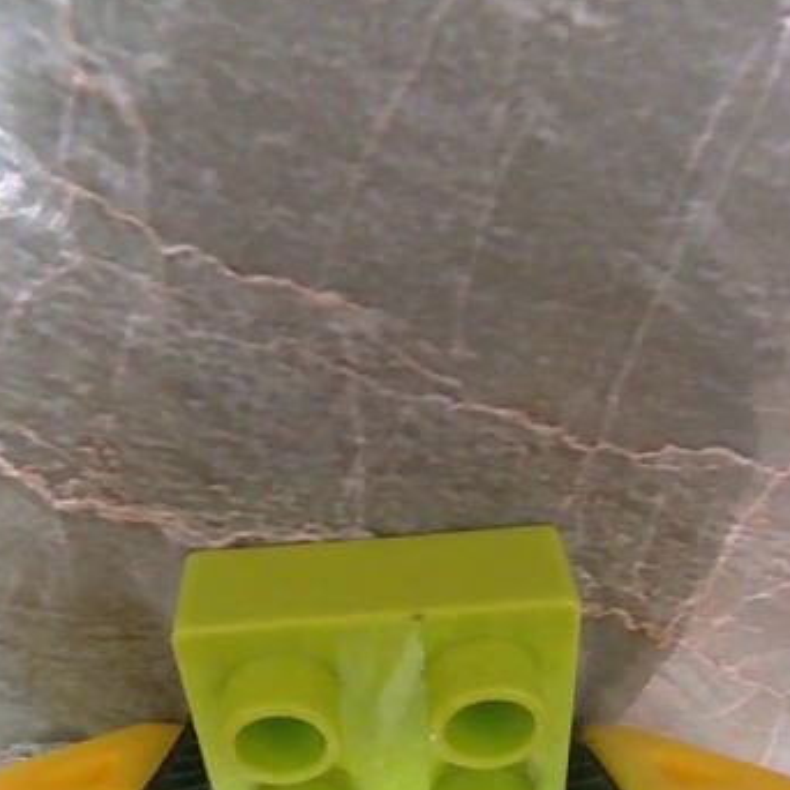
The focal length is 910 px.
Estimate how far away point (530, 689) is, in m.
0.071
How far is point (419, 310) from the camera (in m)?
0.065
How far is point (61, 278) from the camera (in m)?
0.062
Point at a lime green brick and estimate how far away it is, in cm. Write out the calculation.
Location: (379, 684)
Edge pixels: (204, 755), (567, 755)
Apparent size = 567 - 204 = 363 px
Real size ≈ 3.2 cm
Distance from the camera = focal length × real size / apparent size = 910 × 3.2 / 363 = 8.0 cm
